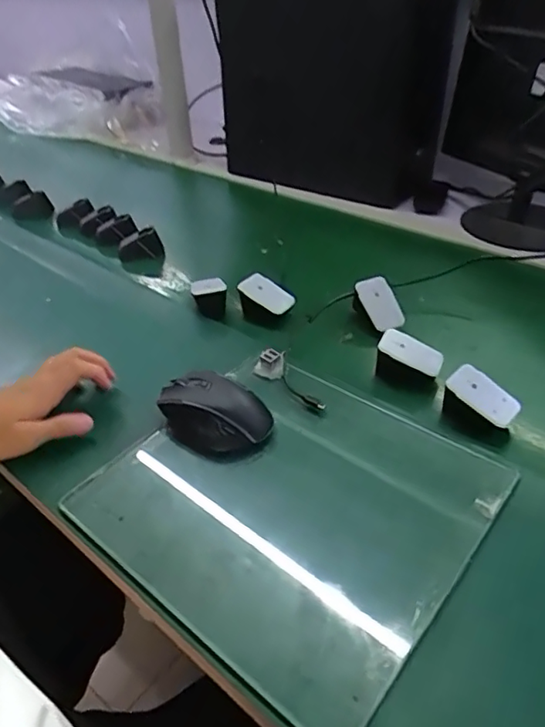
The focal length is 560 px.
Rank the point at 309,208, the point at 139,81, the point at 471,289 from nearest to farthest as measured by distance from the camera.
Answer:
the point at 471,289 < the point at 309,208 < the point at 139,81

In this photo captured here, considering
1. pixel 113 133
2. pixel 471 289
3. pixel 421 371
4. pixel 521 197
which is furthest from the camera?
pixel 113 133

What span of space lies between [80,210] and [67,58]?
3.556 feet

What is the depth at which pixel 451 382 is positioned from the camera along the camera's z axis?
1.794 ft

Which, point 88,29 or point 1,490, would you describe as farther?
point 88,29

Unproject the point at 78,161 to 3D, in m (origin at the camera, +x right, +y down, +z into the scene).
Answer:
(-0.533, -0.554, 1.532)

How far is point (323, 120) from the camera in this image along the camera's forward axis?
1.307 meters

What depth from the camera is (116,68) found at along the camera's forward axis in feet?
5.401

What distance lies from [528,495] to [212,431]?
0.961 feet

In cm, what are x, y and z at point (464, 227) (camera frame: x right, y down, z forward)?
(32.0, -22.7, 93.0)

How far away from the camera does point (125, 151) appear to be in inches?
55.37

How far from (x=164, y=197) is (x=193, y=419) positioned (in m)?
0.990

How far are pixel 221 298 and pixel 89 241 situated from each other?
347 millimetres

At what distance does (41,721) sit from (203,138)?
1.306m

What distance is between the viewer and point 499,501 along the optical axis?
0.459 m

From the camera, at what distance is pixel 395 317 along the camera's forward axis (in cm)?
67.9

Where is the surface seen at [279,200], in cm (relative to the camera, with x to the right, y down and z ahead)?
(1.4, -32.0, 109.3)

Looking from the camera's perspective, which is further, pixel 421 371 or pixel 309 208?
pixel 309 208

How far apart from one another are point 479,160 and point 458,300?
363 millimetres

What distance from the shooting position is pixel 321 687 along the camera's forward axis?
0.364 meters

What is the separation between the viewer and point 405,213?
0.968 metres

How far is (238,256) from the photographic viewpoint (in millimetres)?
1187

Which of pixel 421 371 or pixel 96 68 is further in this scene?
pixel 96 68
